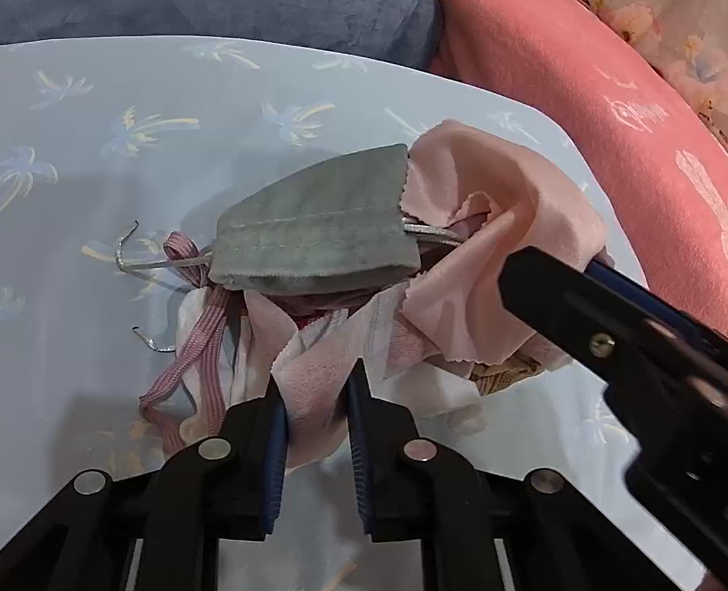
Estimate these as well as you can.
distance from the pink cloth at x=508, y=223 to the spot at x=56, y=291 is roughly 7.2 inches
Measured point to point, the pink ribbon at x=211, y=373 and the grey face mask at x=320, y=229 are 2.7 inches apart.
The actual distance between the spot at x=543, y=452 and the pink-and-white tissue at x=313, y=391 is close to 6.2 inches.
